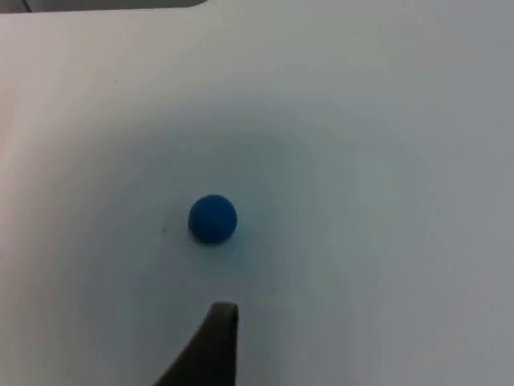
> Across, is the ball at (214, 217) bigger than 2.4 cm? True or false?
True
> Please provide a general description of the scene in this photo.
A small, round object rests on a plain, pale surface. A dark, pointed shape, likely part of the gripper, extends into view from the bottom edge. Another dark shape is partly visible along the top edge at the left.
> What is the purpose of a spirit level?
A spirit level is used to check whether a surface is horizontal or vertical.
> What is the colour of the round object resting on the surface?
Dark blue
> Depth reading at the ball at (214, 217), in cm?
Approximately 43.3 cm
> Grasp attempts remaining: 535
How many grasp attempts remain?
535 grasp attempts
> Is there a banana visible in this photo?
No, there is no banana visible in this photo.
